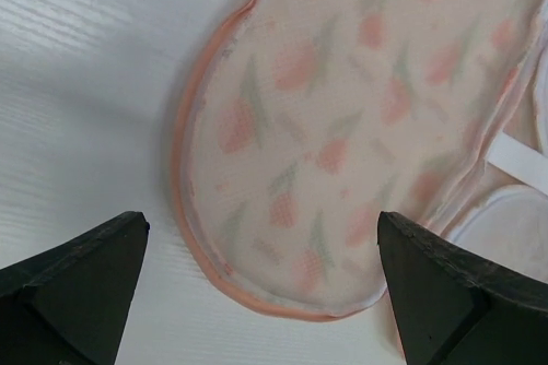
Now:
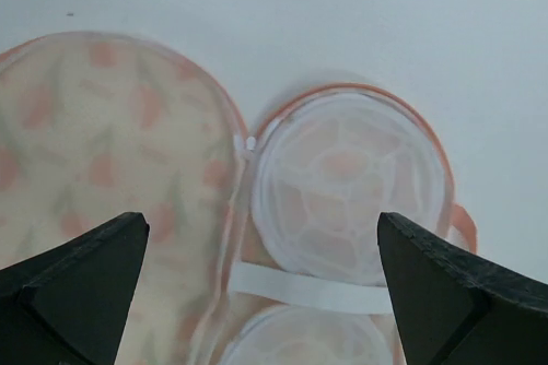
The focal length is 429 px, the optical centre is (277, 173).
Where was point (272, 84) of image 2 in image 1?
out of view
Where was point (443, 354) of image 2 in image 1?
on the gripper
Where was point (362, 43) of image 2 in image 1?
out of view
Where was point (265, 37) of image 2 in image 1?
out of view
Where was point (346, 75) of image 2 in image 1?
out of view
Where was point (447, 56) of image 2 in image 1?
out of view
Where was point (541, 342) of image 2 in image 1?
on the gripper
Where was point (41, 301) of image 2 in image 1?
on the gripper
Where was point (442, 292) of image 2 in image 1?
on the gripper
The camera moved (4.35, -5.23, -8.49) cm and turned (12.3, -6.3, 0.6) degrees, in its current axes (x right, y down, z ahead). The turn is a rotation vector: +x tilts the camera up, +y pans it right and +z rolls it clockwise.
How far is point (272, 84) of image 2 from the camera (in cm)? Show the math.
Match in image 1: out of view, so can't triangulate
Depth ≈ 32.4 cm
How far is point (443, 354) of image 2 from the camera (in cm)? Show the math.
Match in image 1: it moves with the camera, so can't triangulate
Depth ≈ 9.3 cm
